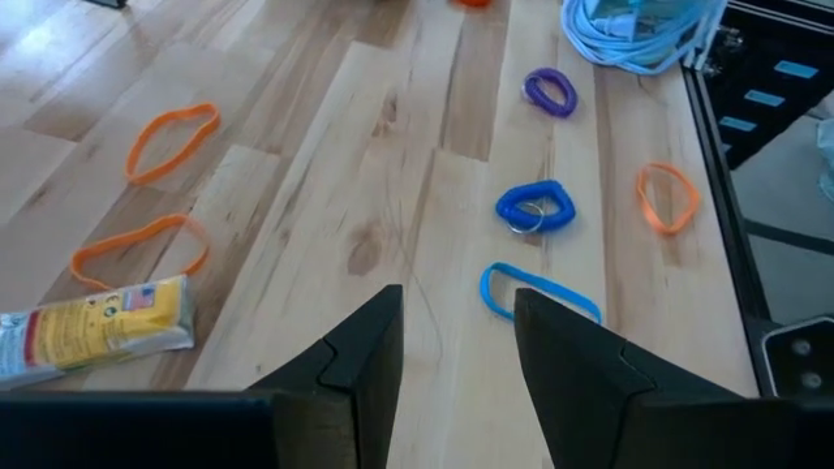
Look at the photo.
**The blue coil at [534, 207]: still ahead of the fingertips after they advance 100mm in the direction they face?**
Yes.

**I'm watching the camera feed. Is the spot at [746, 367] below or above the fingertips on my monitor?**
Below.

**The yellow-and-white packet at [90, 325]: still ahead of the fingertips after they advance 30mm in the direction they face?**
Yes.

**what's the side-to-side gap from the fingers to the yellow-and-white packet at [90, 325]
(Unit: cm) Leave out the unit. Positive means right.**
-16.2

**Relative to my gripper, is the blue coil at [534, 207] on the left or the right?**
right

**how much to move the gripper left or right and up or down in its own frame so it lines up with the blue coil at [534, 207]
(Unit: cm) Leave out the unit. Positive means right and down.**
(7.0, 2.6)

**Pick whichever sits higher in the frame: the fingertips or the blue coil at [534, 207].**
The blue coil at [534, 207].

